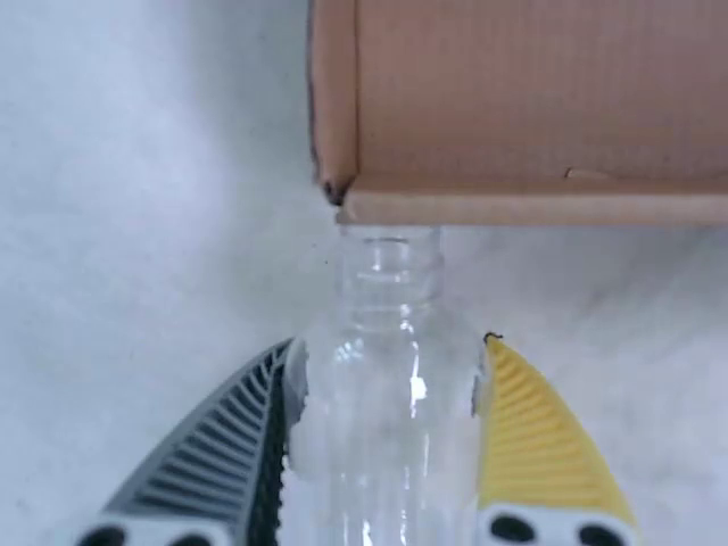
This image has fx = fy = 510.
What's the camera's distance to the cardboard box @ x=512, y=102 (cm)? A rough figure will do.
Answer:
12
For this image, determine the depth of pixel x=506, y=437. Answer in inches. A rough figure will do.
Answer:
4
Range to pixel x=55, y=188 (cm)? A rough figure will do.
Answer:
13
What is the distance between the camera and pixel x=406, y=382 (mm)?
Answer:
125
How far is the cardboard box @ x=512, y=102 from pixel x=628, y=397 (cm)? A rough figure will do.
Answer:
8
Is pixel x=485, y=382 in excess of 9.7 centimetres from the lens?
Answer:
yes
